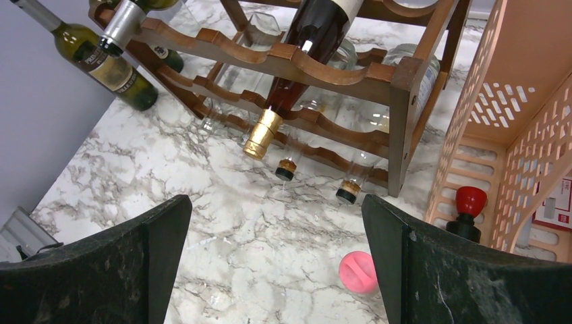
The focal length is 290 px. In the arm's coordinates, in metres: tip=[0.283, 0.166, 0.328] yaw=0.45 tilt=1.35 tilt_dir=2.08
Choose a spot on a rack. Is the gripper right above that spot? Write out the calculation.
Rack: pixel (322, 127)
Where the gripper would land: (348, 270)
Offset right in the picture ≈ 0.001 m
Offset up in the picture ≈ 0.151 m
Picture right, in the arm's axes = (cos(yaw), sin(yaw)) = (cos(0.45), sin(0.45)) = (0.900, 0.435)
Picture up, in the arm's axes = (-sin(yaw), cos(yaw)) = (-0.435, 0.900)
Move = offset right · picture right + offset up · picture up = 0.001 · (0.900, 0.435) + 0.151 · (-0.435, 0.900) = (-0.065, 0.136) m
Goal = tip + move = (0.283, 0.166) + (-0.065, 0.136) = (0.218, 0.302) m
Distance to move = √((-0.065)² + 0.136²) = 0.151 m
Lined up (within 0.02 m)? 0.151 ≥ 0.02, so no
